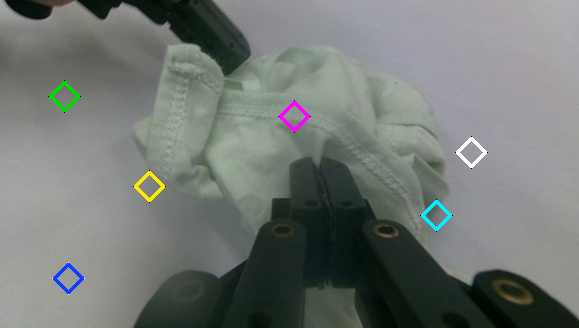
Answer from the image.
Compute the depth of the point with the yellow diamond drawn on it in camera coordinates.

about 14.7 cm

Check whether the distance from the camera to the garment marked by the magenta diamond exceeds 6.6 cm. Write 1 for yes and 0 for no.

1

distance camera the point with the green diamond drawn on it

about 18.8 cm

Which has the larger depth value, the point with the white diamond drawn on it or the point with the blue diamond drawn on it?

the point with the white diamond drawn on it

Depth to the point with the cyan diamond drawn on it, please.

about 13.2 cm

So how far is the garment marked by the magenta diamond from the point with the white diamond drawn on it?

about 10.6 cm

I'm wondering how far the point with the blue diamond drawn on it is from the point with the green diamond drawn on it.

about 12.3 cm

